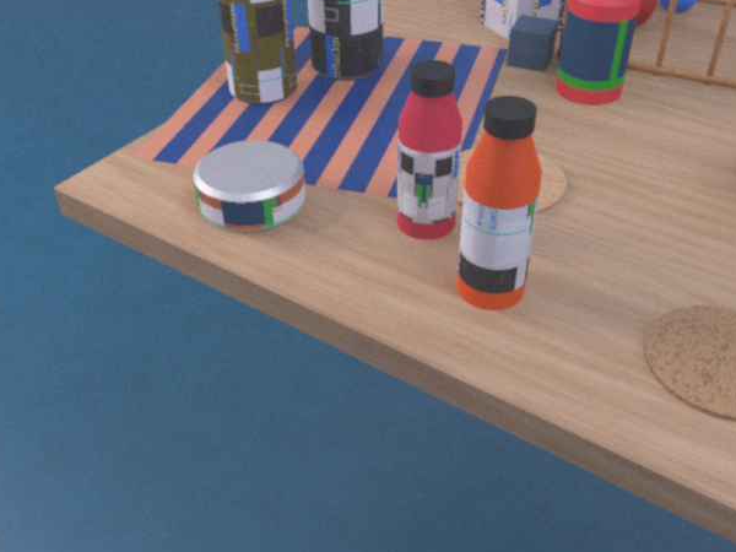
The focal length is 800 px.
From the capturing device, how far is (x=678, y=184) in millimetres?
655

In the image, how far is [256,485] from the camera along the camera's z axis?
115.9 centimetres

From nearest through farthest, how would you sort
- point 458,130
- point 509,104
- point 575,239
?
1. point 509,104
2. point 458,130
3. point 575,239

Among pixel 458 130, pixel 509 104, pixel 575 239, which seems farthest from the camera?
pixel 575 239

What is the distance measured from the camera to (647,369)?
49.9cm

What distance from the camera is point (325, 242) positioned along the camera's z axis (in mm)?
602

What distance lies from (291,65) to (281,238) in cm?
22.9

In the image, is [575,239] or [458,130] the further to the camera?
[575,239]

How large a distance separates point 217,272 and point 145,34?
200.9 cm

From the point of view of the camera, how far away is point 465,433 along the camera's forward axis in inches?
48.34

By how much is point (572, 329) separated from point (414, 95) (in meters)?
0.188

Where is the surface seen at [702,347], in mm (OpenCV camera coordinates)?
(210, 45, 507)

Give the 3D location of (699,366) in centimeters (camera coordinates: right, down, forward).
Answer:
(20.3, 5.5, 49.5)

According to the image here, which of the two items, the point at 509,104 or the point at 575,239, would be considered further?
the point at 575,239

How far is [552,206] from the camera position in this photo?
63.1 cm

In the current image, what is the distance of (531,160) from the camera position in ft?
1.572

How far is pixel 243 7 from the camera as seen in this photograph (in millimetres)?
703

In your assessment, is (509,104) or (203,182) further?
(203,182)

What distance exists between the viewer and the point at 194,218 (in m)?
0.626

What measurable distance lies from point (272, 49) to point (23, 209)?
3.819 ft

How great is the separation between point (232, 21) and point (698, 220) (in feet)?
1.405

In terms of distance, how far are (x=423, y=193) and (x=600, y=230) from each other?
142 millimetres

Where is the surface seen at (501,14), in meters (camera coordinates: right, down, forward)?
(0.144, -0.283, 0.869)
